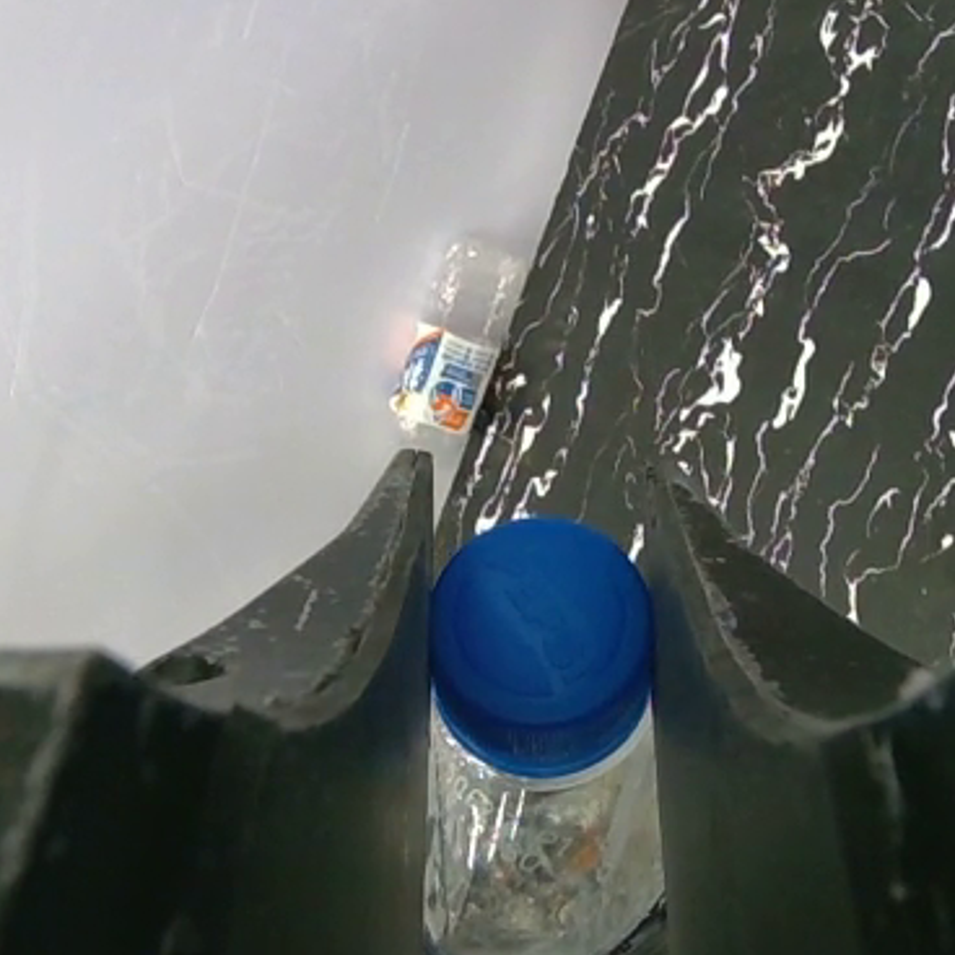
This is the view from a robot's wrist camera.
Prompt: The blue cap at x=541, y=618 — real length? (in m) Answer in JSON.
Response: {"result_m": 0.030}

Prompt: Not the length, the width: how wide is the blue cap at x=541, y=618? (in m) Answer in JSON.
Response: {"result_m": 0.017}

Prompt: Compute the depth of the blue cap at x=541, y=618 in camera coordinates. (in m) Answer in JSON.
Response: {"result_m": 0.122}

